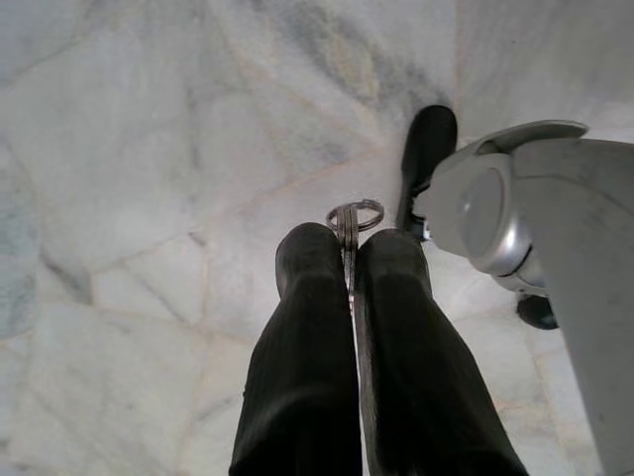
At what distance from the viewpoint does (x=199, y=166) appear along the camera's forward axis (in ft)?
2.084

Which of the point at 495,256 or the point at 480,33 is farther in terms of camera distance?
the point at 480,33

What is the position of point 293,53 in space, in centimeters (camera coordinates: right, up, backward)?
(-4.1, 26.9, -57.6)

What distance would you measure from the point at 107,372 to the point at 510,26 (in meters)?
0.913

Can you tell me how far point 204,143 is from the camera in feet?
2.047

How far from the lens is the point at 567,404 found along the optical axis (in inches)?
27.44

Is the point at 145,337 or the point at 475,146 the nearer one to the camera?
the point at 475,146

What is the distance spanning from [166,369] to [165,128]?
0.450 meters

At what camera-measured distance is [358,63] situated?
0.573m

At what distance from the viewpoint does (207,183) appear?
0.643 meters

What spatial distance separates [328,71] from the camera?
57.9 cm

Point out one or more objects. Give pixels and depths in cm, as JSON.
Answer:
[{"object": "marble floor", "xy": [120, 198], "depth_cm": 66.4}, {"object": "keys", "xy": [352, 221], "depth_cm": 10.5}]

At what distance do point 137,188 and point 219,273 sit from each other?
0.635 ft

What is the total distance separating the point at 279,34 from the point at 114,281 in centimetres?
50.2

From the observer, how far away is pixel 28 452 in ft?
2.862

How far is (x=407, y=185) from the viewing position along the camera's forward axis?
608mm

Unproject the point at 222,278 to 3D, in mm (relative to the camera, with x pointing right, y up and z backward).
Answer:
(-172, -68, -691)

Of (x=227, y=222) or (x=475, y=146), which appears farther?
(x=227, y=222)
